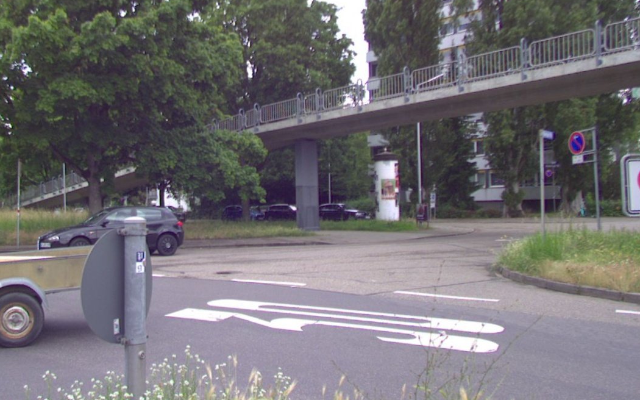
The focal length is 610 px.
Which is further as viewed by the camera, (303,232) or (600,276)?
(303,232)

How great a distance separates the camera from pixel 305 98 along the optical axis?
34381 mm

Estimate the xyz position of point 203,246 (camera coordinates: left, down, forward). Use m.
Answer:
(4.36, 1.69, 22.29)

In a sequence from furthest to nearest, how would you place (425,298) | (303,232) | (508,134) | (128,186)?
(508,134), (128,186), (303,232), (425,298)

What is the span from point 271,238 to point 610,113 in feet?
102

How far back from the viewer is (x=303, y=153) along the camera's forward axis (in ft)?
99.1

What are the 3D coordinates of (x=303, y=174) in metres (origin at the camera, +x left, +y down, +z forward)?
(0.89, -1.21, 30.13)

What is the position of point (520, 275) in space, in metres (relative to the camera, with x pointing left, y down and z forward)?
(-3.75, 1.42, 12.62)

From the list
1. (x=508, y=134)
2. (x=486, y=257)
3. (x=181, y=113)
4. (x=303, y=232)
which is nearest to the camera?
(x=486, y=257)

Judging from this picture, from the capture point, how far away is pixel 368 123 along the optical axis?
27288 millimetres

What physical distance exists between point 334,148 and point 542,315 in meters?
32.6

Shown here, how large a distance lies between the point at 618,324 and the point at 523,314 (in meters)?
1.03

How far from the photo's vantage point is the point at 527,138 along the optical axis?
4572 cm

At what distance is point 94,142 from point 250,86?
795 inches

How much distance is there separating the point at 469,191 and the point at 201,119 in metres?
33.1

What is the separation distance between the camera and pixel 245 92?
36142mm

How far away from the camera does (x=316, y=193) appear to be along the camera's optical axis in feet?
101

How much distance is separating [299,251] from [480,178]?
4450 centimetres

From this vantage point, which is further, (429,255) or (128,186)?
(128,186)

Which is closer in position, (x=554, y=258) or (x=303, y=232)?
(x=554, y=258)

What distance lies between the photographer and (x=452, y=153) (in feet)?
181

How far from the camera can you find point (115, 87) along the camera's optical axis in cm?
1928

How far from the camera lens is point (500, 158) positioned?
154ft
